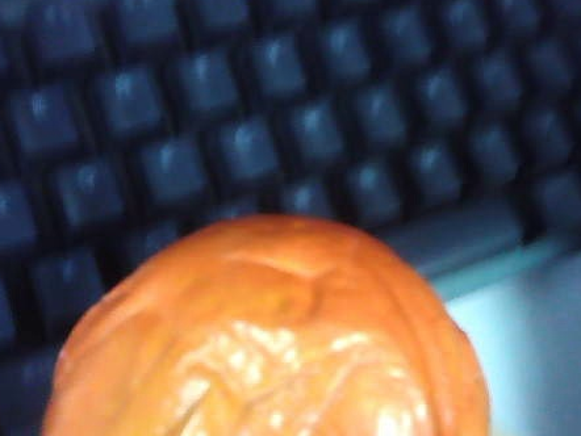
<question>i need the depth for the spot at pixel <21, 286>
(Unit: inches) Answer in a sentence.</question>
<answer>The distance from the camera to the spot at pixel <21, 286> is 5.4 in.</answer>
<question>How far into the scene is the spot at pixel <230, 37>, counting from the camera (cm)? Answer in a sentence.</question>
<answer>The camera sees the spot at pixel <230, 37> at a depth of 15.8 cm.</answer>
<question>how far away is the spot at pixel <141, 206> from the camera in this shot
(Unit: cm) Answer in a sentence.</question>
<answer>In this image, the depth of the spot at pixel <141, 206> is roughly 14.7 cm.</answer>
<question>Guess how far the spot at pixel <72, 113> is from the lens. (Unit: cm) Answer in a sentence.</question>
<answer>The spot at pixel <72, 113> has a depth from the camera of 14.6 cm.</answer>
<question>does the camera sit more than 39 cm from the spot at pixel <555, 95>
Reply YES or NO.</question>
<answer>NO</answer>
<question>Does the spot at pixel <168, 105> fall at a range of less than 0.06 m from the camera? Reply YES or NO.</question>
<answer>NO</answer>
